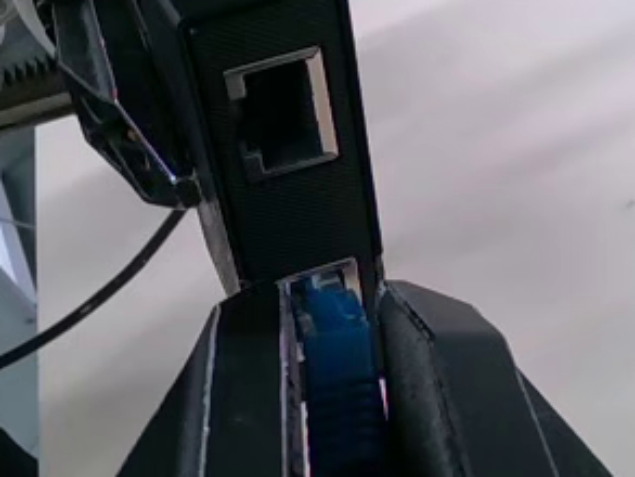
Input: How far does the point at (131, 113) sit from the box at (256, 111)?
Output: Roughly 3.4 cm.
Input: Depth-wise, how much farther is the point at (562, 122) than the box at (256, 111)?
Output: Roughly 24.6 cm.
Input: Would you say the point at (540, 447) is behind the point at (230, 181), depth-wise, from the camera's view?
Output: No.
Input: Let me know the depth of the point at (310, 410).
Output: Roughly 8.4 cm.
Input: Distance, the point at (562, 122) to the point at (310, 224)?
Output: Roughly 26.5 cm.
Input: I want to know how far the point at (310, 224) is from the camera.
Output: Roughly 11.7 cm.
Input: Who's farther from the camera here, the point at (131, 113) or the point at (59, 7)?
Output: The point at (59, 7).
